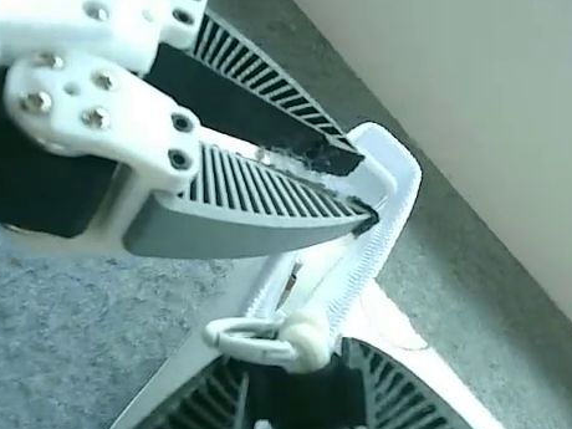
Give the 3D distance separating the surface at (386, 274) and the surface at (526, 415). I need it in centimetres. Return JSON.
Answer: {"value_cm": 17.5}
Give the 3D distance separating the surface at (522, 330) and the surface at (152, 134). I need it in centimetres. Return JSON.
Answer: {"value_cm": 49.5}
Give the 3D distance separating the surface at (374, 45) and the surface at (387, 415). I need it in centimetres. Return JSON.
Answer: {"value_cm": 53.9}
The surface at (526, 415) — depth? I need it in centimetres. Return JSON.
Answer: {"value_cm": 46.6}
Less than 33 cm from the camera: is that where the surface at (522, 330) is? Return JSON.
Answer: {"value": false}
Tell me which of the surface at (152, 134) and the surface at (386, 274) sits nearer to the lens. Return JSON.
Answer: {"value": "surface at (152, 134)"}
